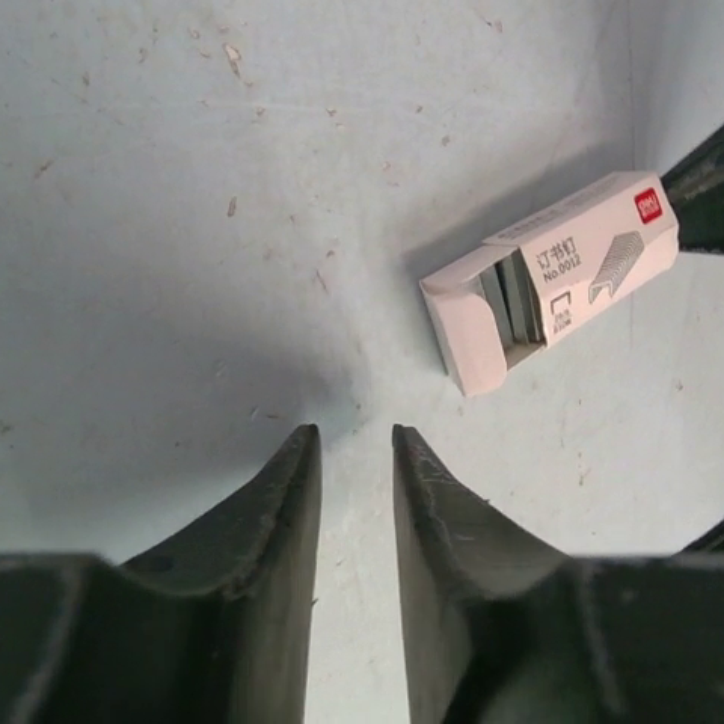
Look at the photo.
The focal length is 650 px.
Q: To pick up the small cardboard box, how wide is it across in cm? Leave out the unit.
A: 3.2
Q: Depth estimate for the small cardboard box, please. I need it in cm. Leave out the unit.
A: 16.7
